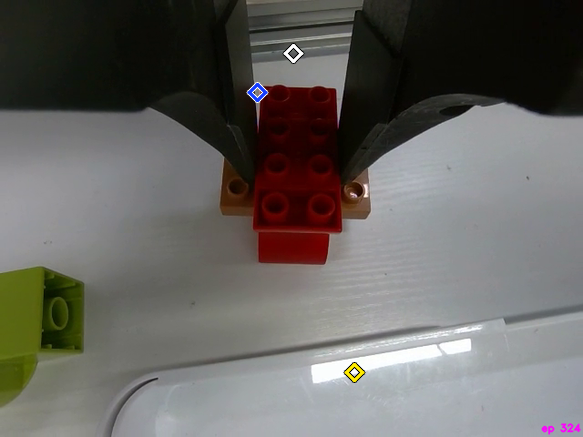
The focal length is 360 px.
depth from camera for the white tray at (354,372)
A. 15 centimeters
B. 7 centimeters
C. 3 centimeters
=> A. 15 centimeters
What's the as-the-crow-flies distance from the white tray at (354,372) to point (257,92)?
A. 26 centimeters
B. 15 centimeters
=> B. 15 centimeters
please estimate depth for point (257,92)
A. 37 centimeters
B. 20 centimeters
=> B. 20 centimeters
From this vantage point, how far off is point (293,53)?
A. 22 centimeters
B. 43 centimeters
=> A. 22 centimeters
